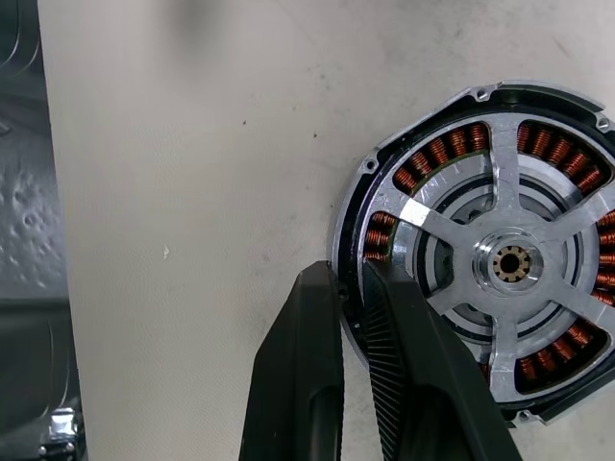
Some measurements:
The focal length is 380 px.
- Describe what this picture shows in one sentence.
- A black two-fingered gripper reaches toward the edge of a round, spoked metal motor part with copper windings lying on a pale surface, with a grey tray-like object along the left edge.
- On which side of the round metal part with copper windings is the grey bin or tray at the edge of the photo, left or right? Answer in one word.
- Left
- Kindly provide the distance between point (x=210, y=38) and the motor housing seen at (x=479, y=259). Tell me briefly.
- From point (x=210, y=38) to the motor housing seen at (x=479, y=259) it is 12.0 cm.
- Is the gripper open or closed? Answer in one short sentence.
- The gripper is slightly open, with a narrow gap between its fingers.
